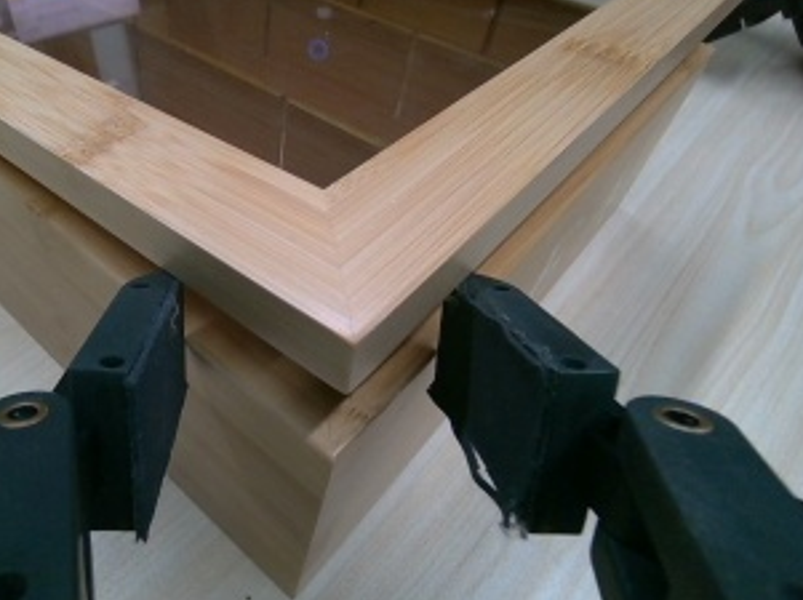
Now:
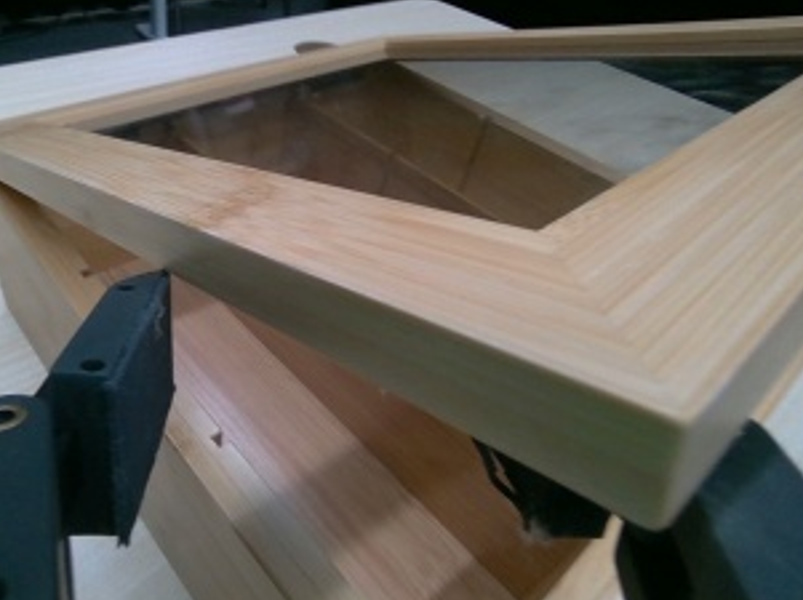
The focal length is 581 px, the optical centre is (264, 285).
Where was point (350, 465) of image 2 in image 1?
hidden
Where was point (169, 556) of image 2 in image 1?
hidden
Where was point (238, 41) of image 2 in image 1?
out of view
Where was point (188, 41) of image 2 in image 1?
out of view
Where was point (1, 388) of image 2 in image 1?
out of view
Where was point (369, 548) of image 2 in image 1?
hidden
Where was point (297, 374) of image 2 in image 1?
hidden
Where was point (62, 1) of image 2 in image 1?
out of view
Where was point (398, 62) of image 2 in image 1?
out of view
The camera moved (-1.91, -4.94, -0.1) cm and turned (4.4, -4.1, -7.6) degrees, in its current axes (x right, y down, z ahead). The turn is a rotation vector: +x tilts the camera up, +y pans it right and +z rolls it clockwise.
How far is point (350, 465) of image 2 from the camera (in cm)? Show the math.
Match in image 1: hidden, so can't triangulate
Estimated depth ≈ 21.3 cm
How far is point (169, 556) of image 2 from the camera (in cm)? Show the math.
Match in image 1: hidden, so can't triangulate
Estimated depth ≈ 18.0 cm
